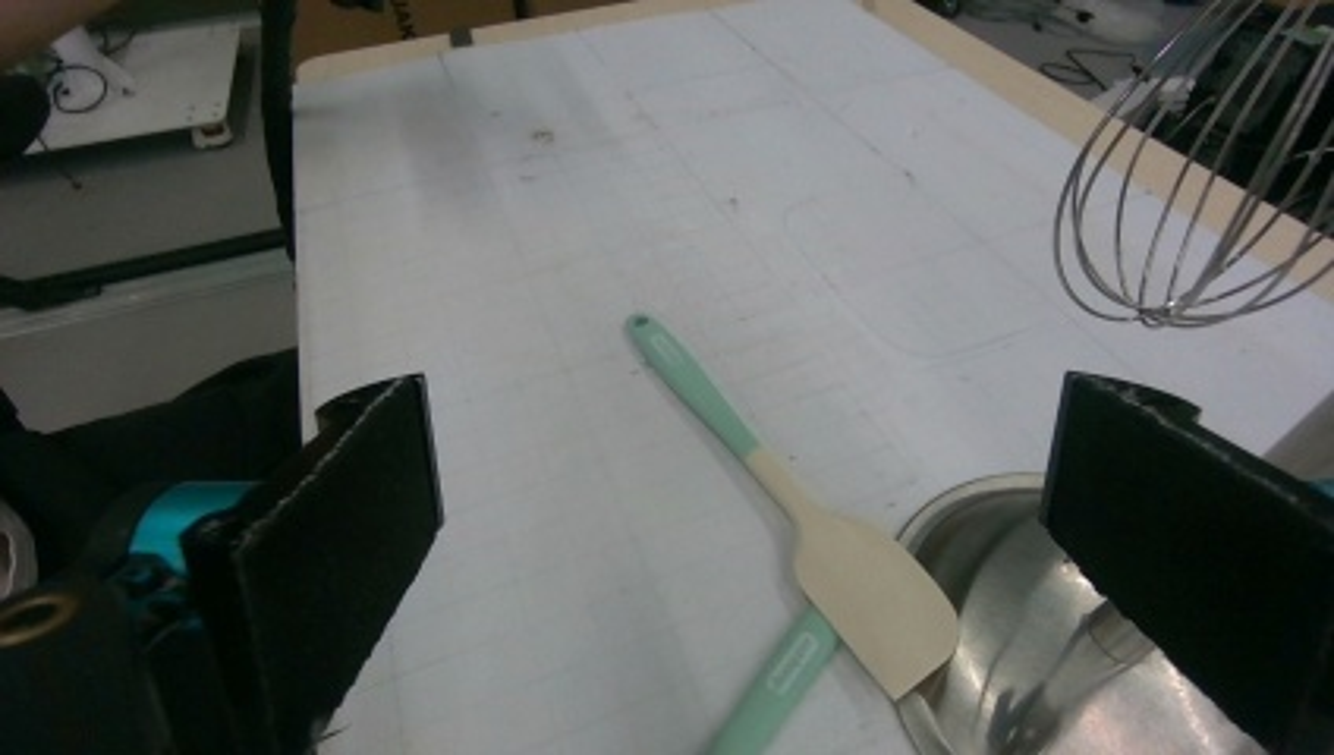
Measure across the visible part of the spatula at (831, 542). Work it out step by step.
True span ≈ 20.1 cm
Edges: (643, 316), (937, 669)
Span in pixels = √((937 - 643)² + (669 - 316)²) = 459 px
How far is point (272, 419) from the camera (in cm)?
43.1
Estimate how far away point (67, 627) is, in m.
0.052
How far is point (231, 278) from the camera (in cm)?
137.1
